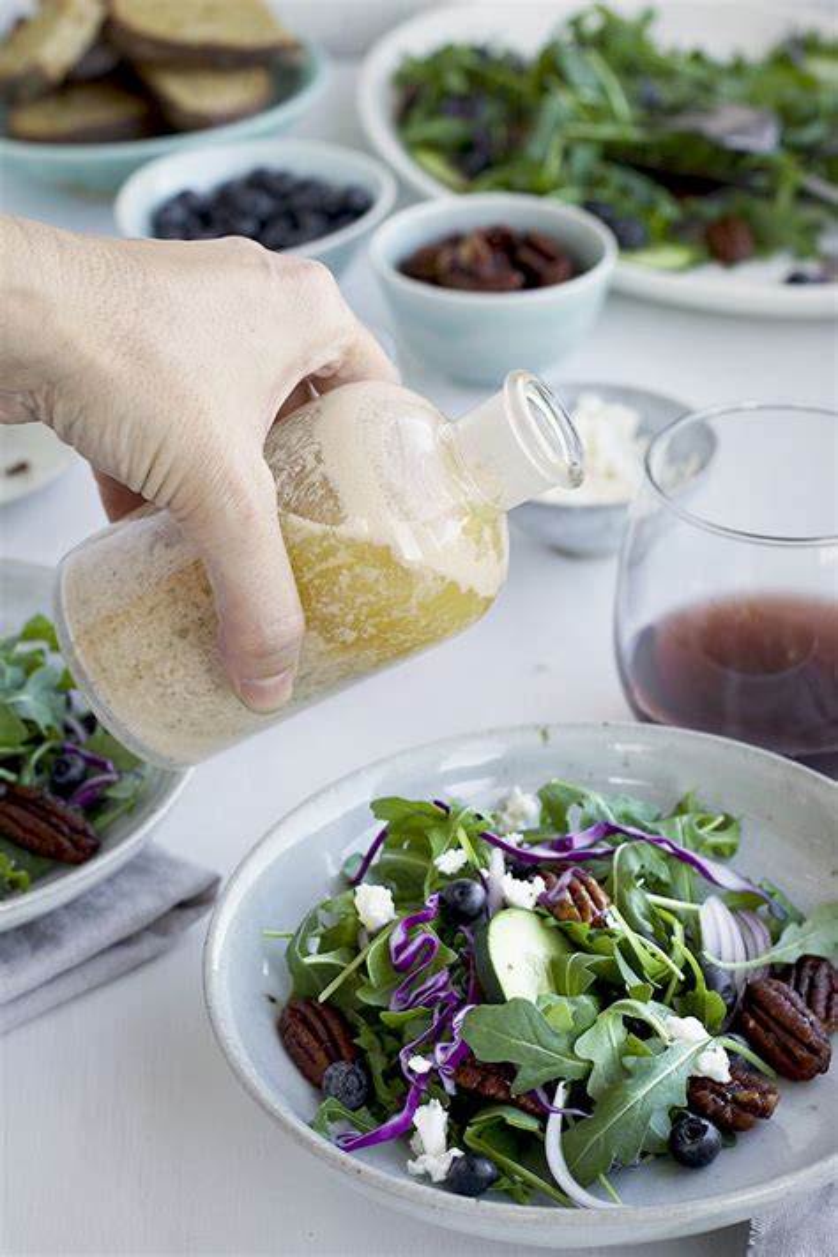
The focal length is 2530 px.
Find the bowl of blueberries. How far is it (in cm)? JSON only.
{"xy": [262, 197], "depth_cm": 111.2}
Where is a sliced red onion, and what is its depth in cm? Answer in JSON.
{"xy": [559, 1158], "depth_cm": 68.7}
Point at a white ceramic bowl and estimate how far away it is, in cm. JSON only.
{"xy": [244, 161], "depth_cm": 114.9}
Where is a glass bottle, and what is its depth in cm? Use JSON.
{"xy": [347, 559], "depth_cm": 69.3}
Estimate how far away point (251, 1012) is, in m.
0.723
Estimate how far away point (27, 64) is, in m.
1.203
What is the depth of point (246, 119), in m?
1.221
